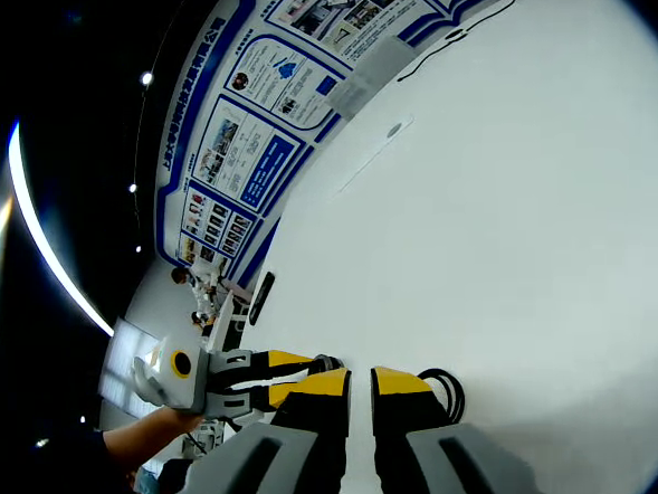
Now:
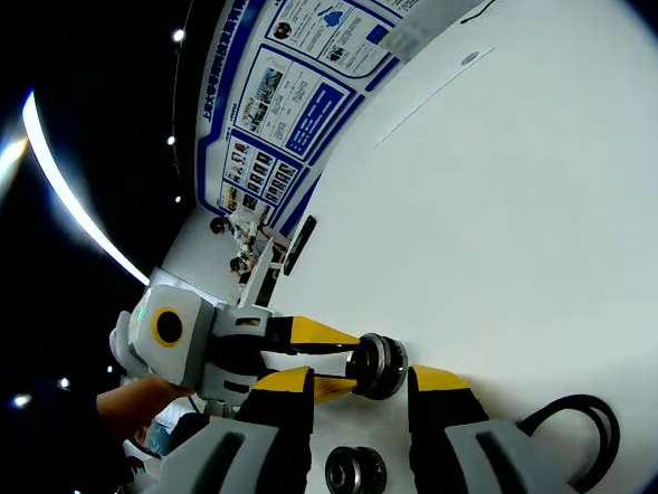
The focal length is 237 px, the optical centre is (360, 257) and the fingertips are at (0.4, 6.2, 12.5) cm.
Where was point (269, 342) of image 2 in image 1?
[253, 372]
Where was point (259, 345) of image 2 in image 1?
[246, 376]
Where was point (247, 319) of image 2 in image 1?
[234, 358]
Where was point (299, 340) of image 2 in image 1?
[275, 364]
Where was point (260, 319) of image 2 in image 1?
[245, 356]
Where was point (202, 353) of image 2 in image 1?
[204, 385]
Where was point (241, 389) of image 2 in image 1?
[241, 399]
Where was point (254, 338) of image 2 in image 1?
[242, 369]
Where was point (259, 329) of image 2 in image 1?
[246, 362]
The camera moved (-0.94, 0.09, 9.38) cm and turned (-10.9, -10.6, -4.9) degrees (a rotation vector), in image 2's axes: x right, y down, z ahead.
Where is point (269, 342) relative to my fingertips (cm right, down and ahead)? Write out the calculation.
Match in image 1: (253, 372)
Lens distortion: too large to triangulate
Depth: about 15.1 cm
Right of the camera: about -6.4 cm
Down from the camera: about 6.0 cm
From the fingertips = (right, down, depth) - fingertips = (-6.4, 6.0, 15.1) - (0.4, 6.2, 12.5) = (-6.8, -0.2, 2.6) cm
Would closing now pinch that exact spot? no
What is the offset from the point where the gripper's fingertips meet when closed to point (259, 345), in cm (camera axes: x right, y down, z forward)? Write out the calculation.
Match in image 1: (246, 376)
Lens distortion: too large to triangulate
Depth: about 16.0 cm
Right of the camera: about -7.7 cm
Down from the camera: about 6.7 cm
From the fingertips = (right, down, depth) - fingertips = (-7.7, 6.7, 16.0) - (0.4, 6.2, 12.5) = (-8.1, 0.5, 3.5) cm
Would closing now pinch that exact spot? no
